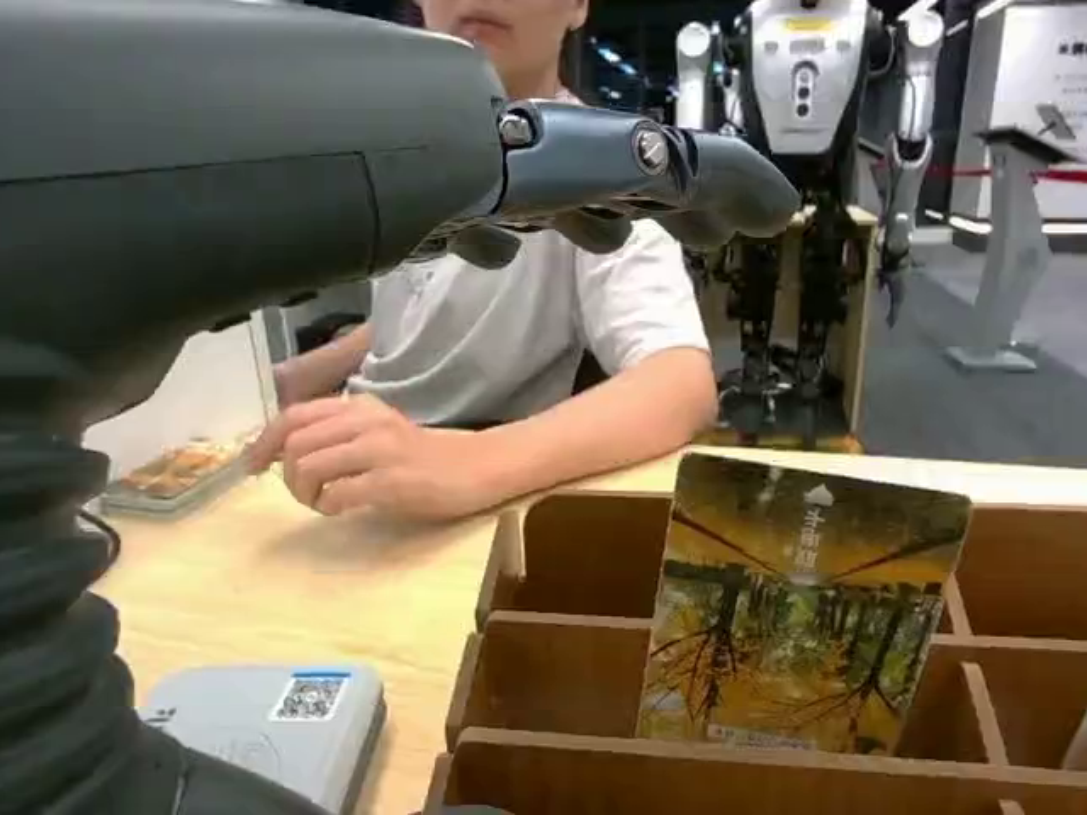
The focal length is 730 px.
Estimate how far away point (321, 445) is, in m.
0.402
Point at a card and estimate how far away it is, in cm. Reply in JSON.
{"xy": [809, 567], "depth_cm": 13.9}
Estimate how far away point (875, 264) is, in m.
2.051
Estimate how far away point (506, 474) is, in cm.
45.9
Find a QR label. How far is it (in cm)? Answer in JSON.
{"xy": [308, 703], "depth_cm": 25.6}
